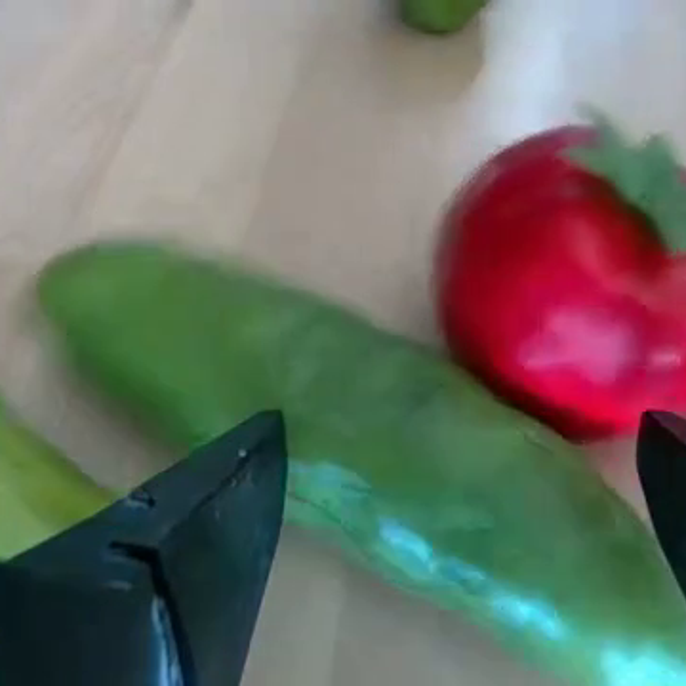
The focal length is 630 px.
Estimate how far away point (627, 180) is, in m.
0.12
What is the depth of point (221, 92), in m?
0.21
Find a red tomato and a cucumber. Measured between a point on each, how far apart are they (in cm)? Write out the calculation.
Red tomato: pixel (603, 326), depth: about 11.7 cm
Cucumber: pixel (450, 494), depth: about 11.3 cm
Difference across the image: about 4.2 cm
Depth difference = 11.7 - 11.3 = 0.4 cm
Total distance = sqrt(difference across the image^2 + depth difference^2) = sqrt(4.2^2 + 0.4^2) = 4.2 cm
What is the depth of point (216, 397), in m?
0.12
